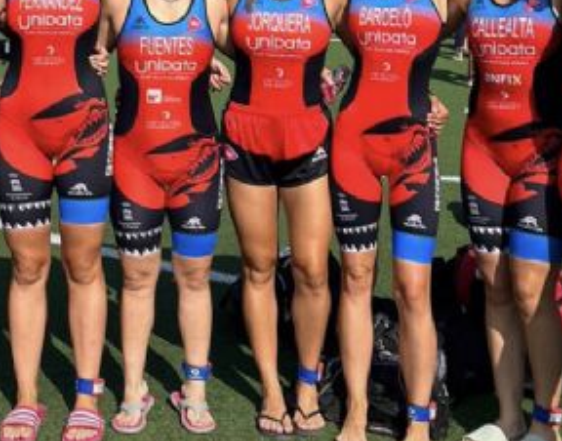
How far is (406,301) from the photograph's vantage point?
4.04 m

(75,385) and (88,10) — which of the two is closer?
(88,10)

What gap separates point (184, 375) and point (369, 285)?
2.69ft

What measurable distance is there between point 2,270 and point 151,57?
2.55m

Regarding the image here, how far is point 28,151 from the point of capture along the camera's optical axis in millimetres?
3989

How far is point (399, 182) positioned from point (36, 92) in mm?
1349

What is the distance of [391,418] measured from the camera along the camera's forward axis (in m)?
4.34

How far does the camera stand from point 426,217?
13.2 feet

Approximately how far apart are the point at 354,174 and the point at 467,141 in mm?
413

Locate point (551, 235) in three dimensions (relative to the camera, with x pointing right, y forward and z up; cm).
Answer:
(89, 379, -4)

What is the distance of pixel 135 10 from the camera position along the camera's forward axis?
3.93 m

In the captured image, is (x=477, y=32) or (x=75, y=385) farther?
(x=75, y=385)

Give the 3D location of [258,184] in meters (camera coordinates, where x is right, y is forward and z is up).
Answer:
(-0.08, 4.04, 0.13)

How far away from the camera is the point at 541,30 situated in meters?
3.72

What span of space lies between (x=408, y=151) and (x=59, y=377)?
6.02ft

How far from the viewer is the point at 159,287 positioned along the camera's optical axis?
588cm

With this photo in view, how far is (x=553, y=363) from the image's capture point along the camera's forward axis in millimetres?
3990

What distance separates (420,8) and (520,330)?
120 centimetres

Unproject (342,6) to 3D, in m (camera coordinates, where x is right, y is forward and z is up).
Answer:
(0.22, 4.02, 0.78)

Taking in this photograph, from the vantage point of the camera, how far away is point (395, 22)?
393 cm
